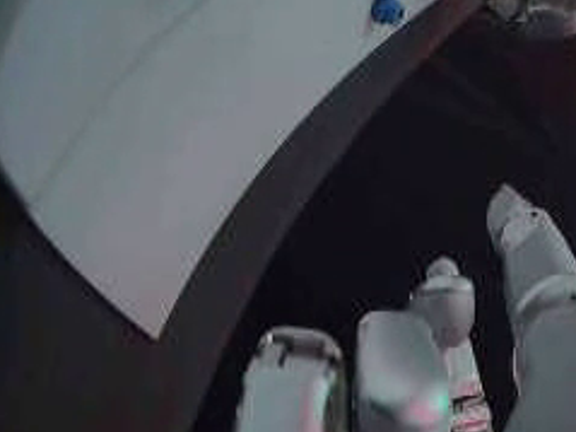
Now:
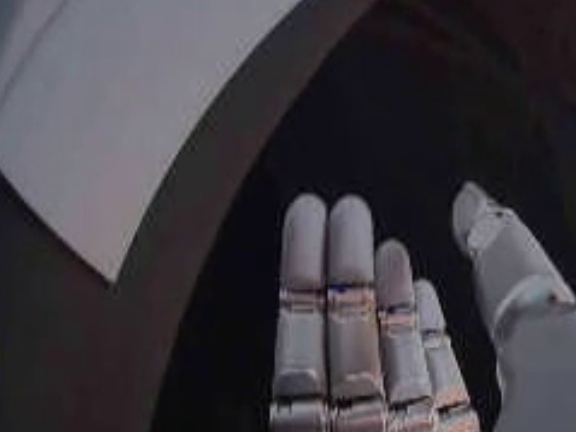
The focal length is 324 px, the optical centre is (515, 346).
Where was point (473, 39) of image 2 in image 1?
[498, 106]
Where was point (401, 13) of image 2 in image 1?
[430, 77]
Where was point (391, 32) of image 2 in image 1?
[421, 95]
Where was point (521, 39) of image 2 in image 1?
[544, 107]
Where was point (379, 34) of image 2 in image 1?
[409, 97]
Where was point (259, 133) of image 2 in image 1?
[296, 201]
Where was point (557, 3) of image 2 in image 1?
out of view
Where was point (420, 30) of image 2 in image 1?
[448, 94]
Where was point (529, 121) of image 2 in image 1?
[550, 189]
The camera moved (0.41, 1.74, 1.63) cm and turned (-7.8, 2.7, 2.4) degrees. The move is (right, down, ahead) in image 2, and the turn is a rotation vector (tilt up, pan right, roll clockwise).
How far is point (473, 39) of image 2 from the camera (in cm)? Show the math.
Match in image 1: (498, 106)
Lens distortion: too large to triangulate
Depth ~ 77.7 cm
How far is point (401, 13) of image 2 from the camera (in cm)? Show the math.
Match in image 1: (430, 77)
Lens distortion: too large to triangulate
Depth ~ 67.2 cm
